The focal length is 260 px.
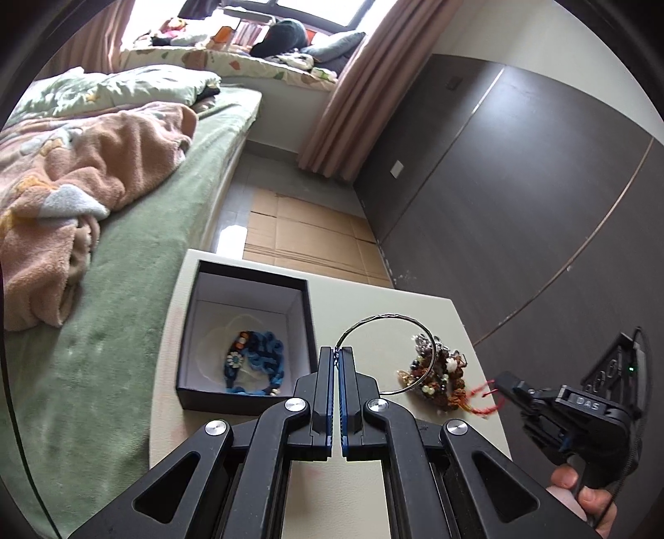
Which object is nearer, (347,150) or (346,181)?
(347,150)

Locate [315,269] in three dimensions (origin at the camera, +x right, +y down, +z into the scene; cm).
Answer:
(-7.4, -7.6, 102.0)

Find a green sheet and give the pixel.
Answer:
(104,332)

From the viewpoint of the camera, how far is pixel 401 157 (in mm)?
1249

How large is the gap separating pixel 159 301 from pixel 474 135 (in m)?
1.146

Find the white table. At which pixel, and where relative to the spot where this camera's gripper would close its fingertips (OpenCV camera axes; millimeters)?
[374,303], offset (55, -15, 220)

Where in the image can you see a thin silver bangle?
(388,319)

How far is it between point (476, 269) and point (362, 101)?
1142 millimetres

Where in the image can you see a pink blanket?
[83, 187]

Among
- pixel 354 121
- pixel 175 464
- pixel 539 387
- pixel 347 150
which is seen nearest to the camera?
pixel 175 464

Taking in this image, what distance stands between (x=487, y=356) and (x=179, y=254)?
813mm

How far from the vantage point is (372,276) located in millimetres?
1153

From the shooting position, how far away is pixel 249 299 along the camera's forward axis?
24.3 cm

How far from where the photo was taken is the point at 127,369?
0.516 ft

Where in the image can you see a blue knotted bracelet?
(259, 361)

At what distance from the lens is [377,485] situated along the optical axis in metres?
0.186

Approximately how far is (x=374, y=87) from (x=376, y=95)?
0.220ft

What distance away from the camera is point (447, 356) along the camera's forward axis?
0.317 meters

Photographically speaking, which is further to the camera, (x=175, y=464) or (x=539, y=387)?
(x=539, y=387)

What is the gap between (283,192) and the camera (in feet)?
4.303

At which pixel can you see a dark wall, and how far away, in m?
[519,187], 0.620 m

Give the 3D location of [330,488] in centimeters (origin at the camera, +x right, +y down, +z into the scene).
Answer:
(-0.3, 17.2, 17.1)

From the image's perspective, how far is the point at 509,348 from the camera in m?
0.605
